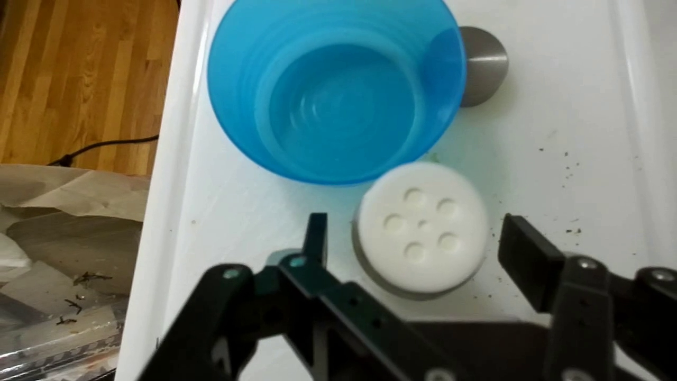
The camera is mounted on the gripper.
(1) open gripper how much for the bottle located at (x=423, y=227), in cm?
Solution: ~3.9cm
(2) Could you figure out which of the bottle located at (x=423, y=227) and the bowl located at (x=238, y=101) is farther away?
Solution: the bowl
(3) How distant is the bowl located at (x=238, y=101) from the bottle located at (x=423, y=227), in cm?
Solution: ~12.8cm
